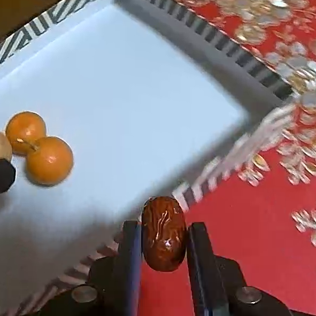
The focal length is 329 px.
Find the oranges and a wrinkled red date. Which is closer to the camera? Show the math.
Oranges: at (49, 159), depth ≈ 20.9 cm
Wrinkled red date: at (165, 232), depth ≈ 11.5 cm
Depths: 11.5 < 20.9
Answer: wrinkled red date
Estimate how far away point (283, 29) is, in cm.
26.1
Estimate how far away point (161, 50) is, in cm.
27.3
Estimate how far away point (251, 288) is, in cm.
8.0
